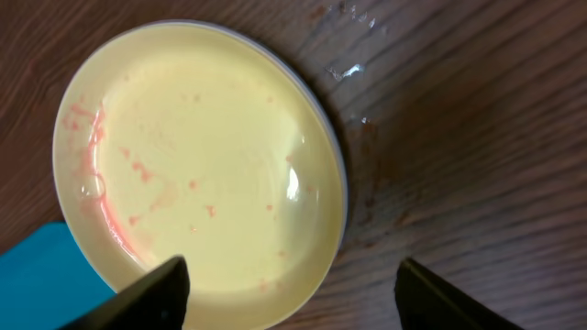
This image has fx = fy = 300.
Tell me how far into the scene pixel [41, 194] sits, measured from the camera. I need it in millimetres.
252
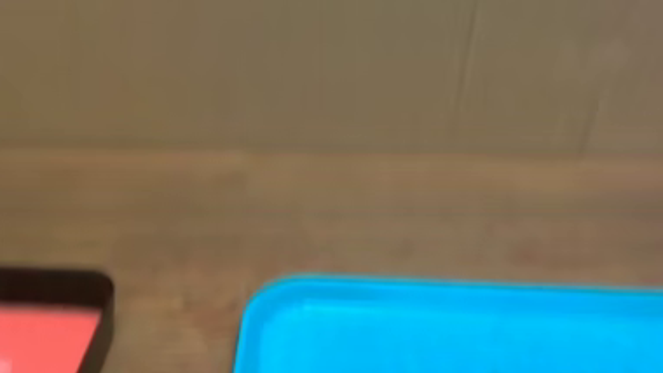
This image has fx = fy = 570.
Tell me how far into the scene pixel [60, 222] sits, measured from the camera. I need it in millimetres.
500
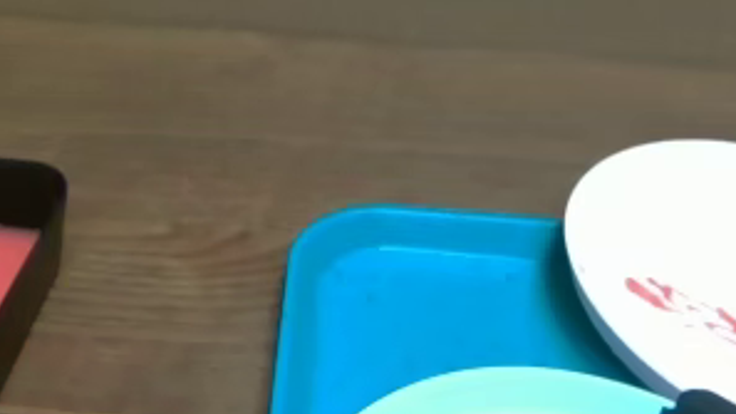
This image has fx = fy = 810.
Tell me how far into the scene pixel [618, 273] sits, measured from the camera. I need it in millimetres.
375
